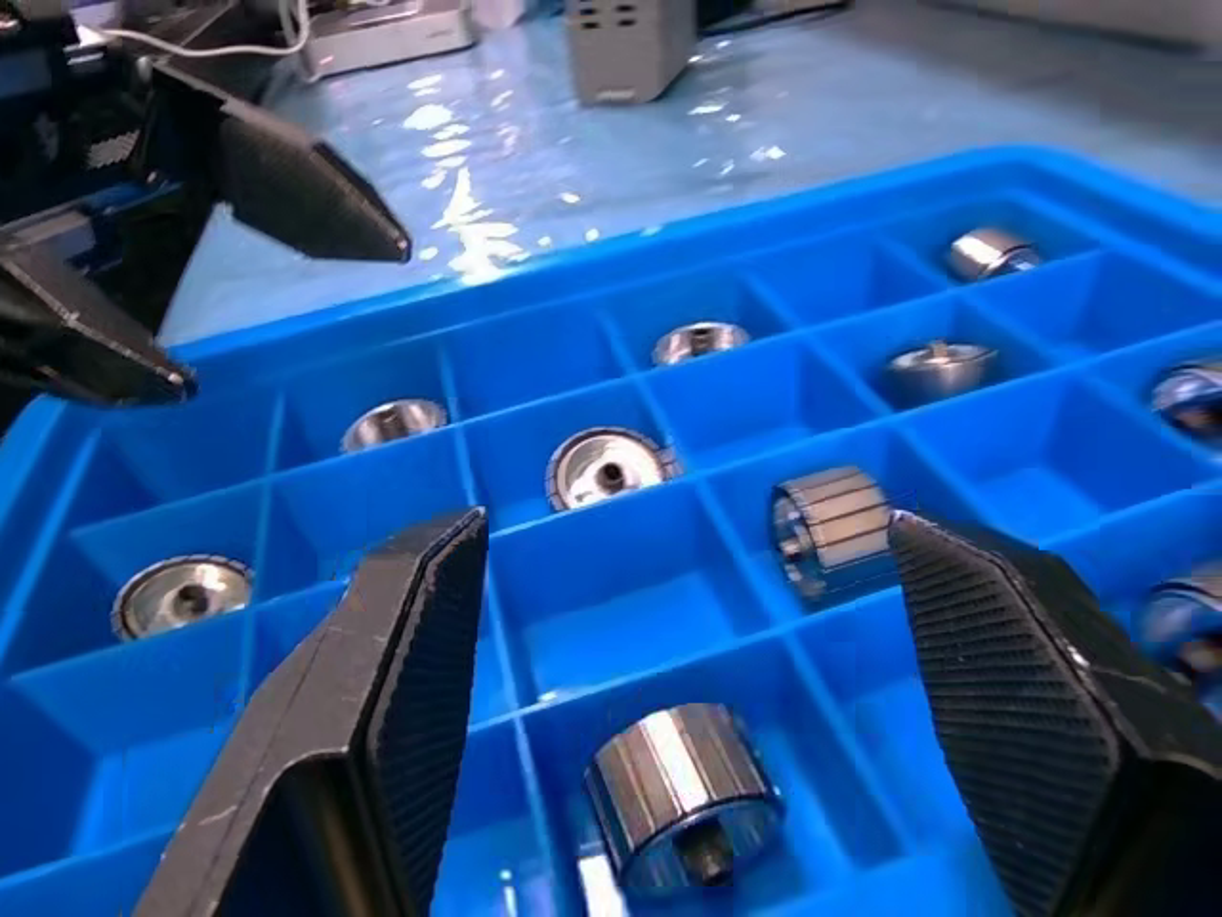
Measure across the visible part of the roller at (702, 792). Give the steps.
Actual size ≈ 3.1 cm
Opposite edges: (599, 827), (764, 772)
Apparent size = √((764 − 599)² + (827 − 772)²) = 174 px
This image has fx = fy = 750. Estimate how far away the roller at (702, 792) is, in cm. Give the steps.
Depth = focal length × actual size ÷ apparent size = 750 × 3.1 ÷ 174 = 13.4 cm
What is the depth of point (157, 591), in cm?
18.5
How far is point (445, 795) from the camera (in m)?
0.077
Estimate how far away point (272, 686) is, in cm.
6.6
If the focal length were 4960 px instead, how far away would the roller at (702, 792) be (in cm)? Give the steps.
Depth = focal length × actual size ÷ apparent size = 4960 × 3.1 ÷ 174 = 88.4 cm
